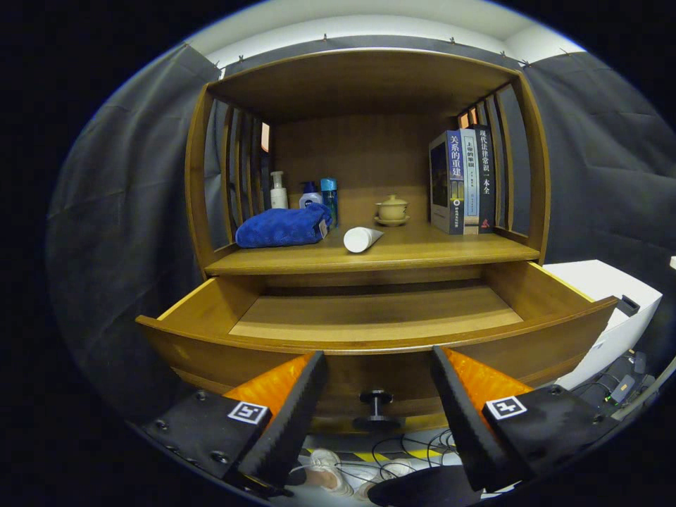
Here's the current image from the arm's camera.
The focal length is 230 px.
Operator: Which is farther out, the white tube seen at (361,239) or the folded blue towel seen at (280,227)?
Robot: the folded blue towel
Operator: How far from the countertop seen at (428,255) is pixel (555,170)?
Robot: 118.1 centimeters
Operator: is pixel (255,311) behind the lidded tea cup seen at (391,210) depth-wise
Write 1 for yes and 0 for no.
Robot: 0
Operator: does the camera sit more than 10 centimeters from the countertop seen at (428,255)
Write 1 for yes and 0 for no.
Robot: 1
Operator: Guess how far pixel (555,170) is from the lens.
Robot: 71.4 centimeters
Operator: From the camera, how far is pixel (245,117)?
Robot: 42.5 centimeters
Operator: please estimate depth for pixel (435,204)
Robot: 52.0 centimeters
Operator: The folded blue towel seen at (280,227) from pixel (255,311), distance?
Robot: 19.9 centimeters
